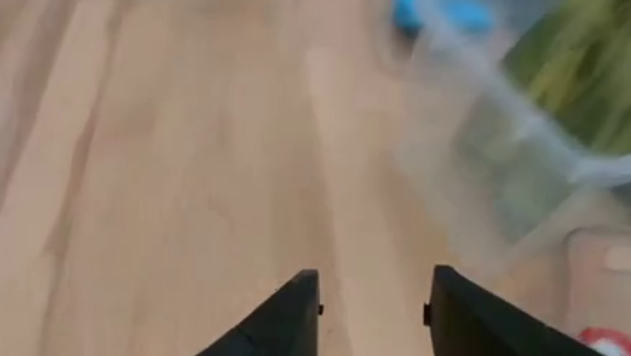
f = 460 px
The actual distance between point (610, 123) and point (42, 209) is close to 0.397 m.
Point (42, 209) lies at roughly 0.330 m from the camera.
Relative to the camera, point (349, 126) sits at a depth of 0.440 m.
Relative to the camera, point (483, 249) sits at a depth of 0.339 m.
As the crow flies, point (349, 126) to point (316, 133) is 0.035 m.
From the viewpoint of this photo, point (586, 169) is 0.228 m away.
